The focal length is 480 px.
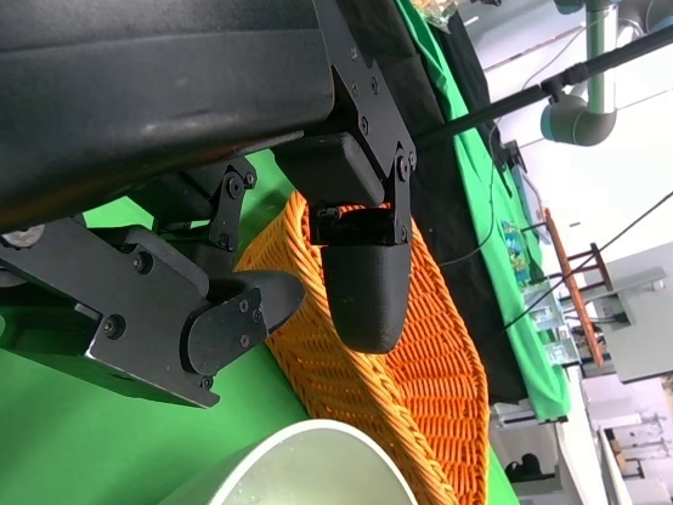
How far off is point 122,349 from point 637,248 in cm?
212.7

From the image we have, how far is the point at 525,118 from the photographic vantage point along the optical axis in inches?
67.98

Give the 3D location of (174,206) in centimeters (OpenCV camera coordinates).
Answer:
(-4.3, -1.2, 12.7)

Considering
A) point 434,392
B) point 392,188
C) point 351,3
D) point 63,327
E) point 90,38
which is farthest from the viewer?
point 351,3

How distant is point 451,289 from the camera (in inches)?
36.14

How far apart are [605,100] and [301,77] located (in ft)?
4.58

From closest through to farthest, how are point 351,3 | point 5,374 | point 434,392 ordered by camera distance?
point 5,374, point 434,392, point 351,3

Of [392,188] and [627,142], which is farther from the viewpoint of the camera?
[627,142]

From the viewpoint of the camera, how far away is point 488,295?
90.4 cm

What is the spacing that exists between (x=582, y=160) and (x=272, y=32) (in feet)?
6.50

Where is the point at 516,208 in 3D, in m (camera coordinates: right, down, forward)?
(0.478, -0.117, 1.253)

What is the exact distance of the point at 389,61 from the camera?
75.5 cm

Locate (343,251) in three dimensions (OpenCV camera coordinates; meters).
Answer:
(0.002, 0.000, 0.142)

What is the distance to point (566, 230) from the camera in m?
1.89

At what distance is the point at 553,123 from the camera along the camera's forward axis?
4.455ft

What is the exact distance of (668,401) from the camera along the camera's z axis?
259.11 inches

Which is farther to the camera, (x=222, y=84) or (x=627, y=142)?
(x=627, y=142)

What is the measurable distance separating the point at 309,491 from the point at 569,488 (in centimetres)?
116.9

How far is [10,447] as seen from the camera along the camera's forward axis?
186mm

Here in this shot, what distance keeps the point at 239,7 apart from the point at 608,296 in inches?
63.94

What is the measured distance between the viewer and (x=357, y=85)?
0.383 ft

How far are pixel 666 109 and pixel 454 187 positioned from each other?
4.350 ft

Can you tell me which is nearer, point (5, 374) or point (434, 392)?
point (5, 374)
